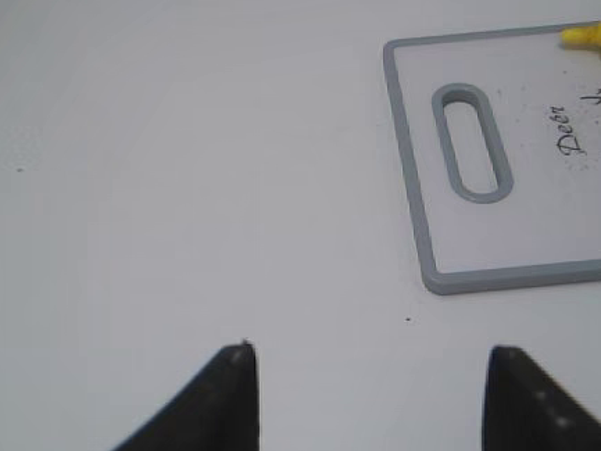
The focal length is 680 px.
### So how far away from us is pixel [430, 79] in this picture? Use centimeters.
49.3 centimeters

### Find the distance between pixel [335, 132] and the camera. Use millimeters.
477 millimeters

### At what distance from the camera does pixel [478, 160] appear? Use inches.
17.5 inches

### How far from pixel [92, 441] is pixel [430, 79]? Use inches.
12.7 inches

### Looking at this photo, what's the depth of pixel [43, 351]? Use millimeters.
396 millimeters

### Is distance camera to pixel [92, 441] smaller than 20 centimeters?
No

